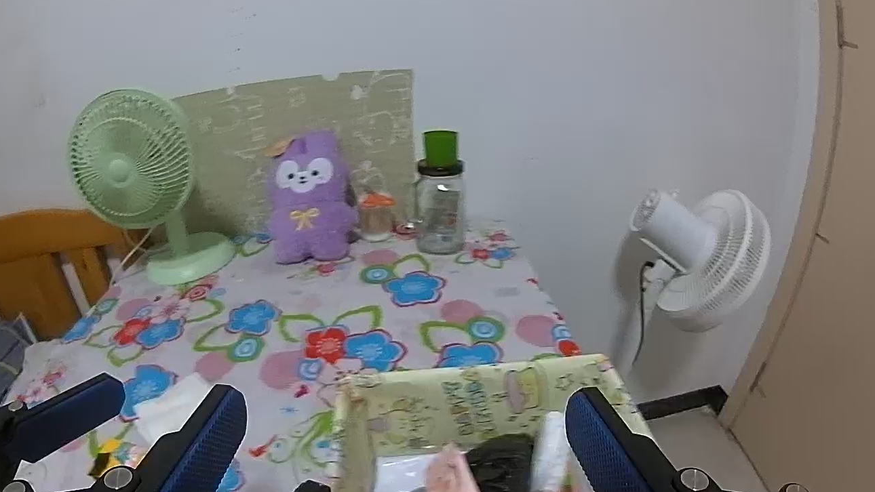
The real-world width of the purple plush toy at (x=312, y=219) is close to five inches.
For the yellow cartoon-print fabric bin at (x=399, y=411) versus the white floor fan at (x=711, y=247), the deeper object is the white floor fan.
Between the yellow cartoon-print fabric bin at (x=399, y=411) and the purple plush toy at (x=312, y=219), the distance is sixteen inches.
